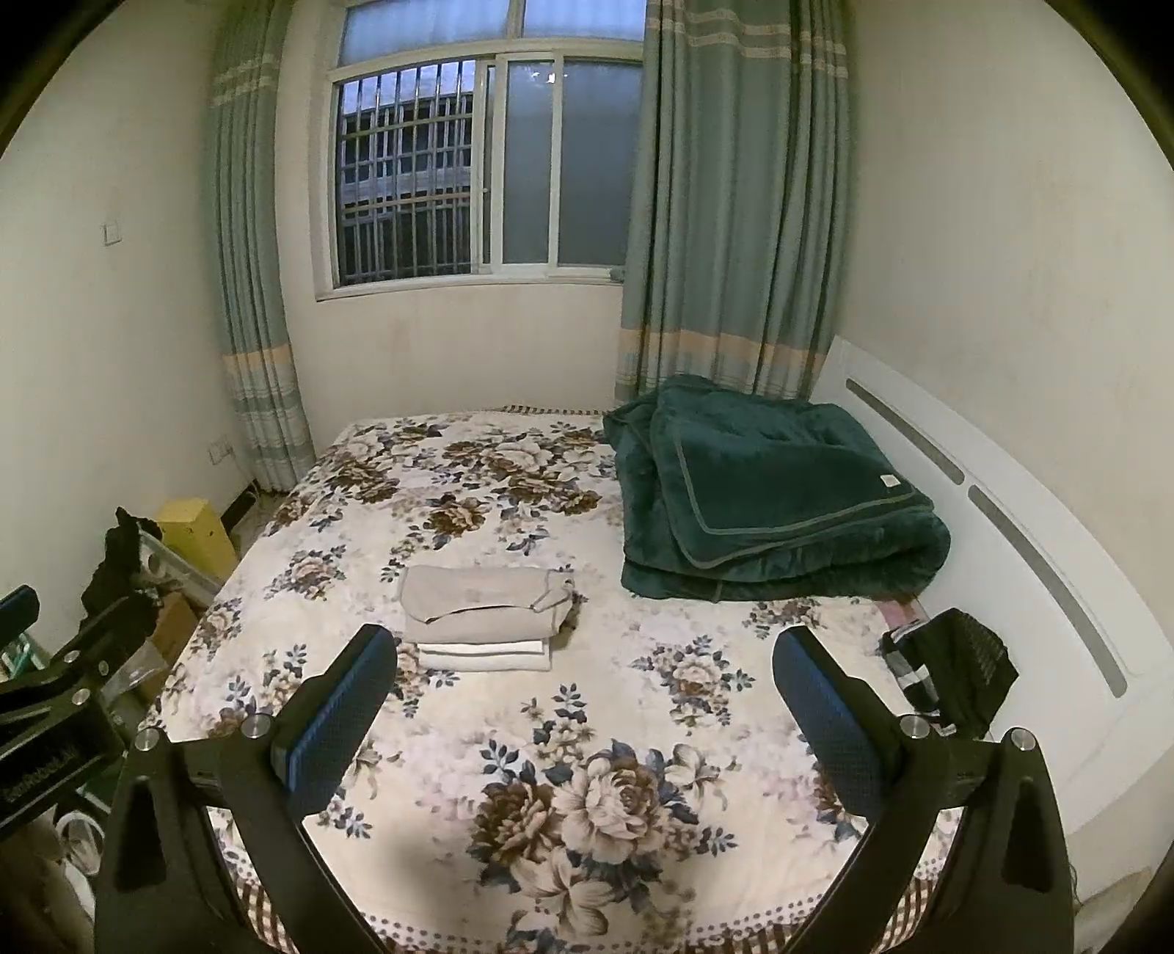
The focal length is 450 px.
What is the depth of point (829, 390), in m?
1.416
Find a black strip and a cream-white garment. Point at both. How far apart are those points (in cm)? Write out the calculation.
Black strip: pixel (858, 389), depth ≈ 123.7 cm
Cream-white garment: pixel (450, 604), depth ≈ 93.7 cm
Gap in the image plane ≈ 131.2 cm
Depth gap = 123.7 − 93.7 = 30.0 cm
Distance = √(gap in the image plane² + depth gap²) = √(131.2² + 30.0²) = 134.6 cm
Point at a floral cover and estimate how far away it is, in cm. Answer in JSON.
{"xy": [633, 796], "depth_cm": 66.2}
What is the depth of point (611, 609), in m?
1.038
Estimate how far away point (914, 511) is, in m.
0.945
